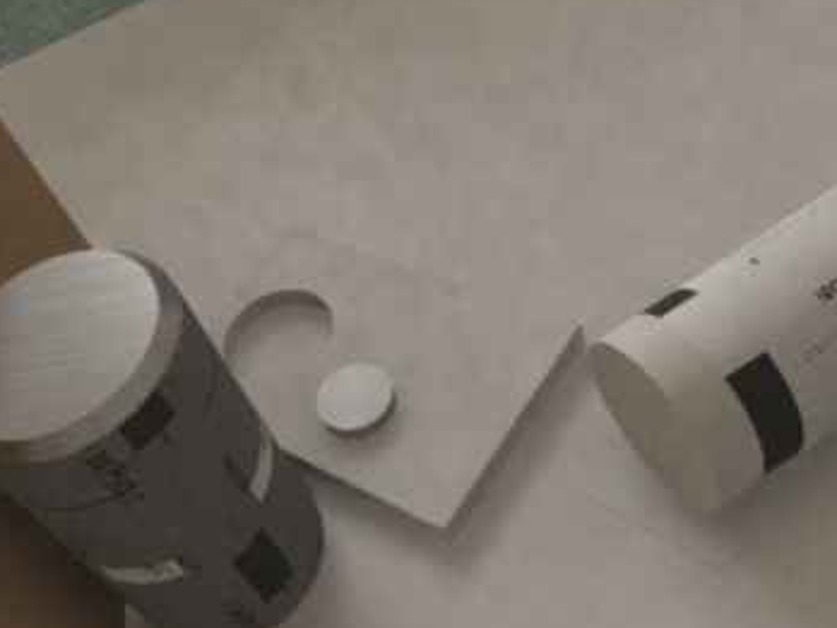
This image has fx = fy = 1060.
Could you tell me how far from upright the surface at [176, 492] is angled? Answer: 0 deg
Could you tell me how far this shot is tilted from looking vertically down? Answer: 41 deg
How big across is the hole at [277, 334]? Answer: 43 mm
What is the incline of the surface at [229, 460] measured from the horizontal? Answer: 90 deg
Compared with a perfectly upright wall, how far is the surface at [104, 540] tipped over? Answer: 0 deg
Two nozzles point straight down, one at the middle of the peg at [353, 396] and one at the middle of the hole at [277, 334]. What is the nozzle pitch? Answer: 50 mm
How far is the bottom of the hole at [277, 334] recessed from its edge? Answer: 9 mm
